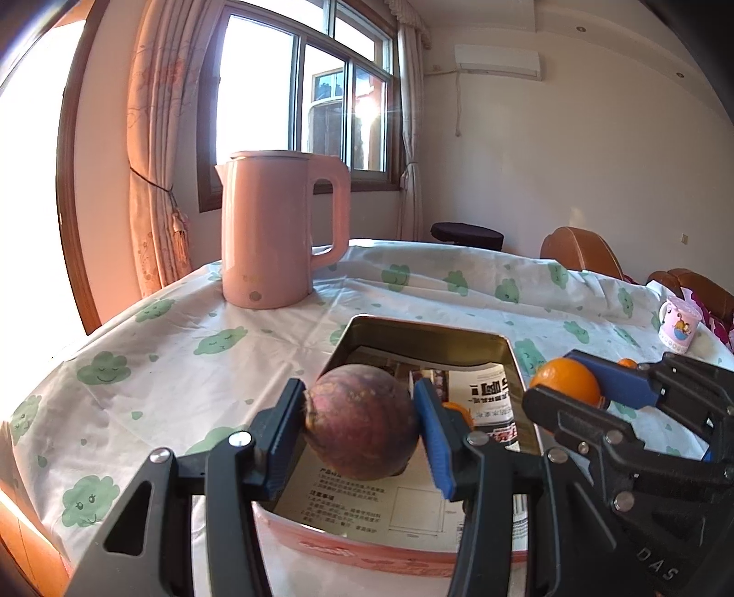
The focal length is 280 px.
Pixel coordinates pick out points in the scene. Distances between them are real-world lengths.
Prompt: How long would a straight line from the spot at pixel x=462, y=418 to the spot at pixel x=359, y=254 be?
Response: 15.6 inches

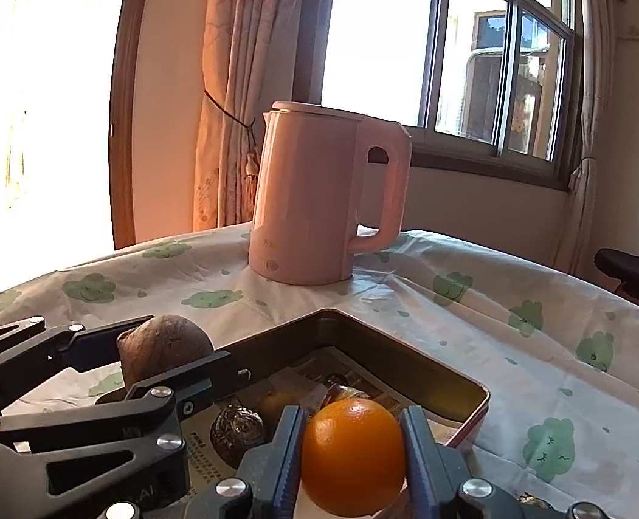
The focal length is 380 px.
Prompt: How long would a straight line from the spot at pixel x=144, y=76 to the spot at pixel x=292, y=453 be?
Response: 43.0 inches

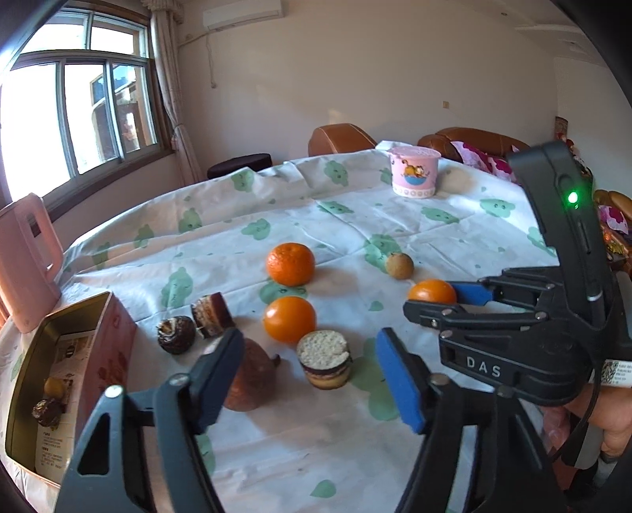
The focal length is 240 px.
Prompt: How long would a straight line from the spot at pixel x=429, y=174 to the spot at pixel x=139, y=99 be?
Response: 92.8 inches

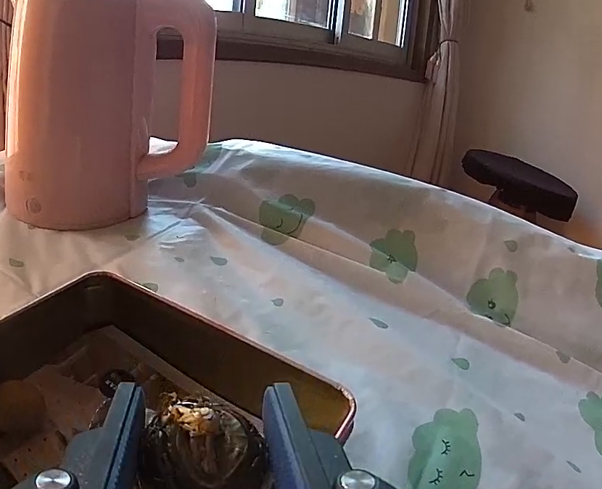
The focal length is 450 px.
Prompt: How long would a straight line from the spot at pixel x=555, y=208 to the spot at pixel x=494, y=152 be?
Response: 25.0 inches

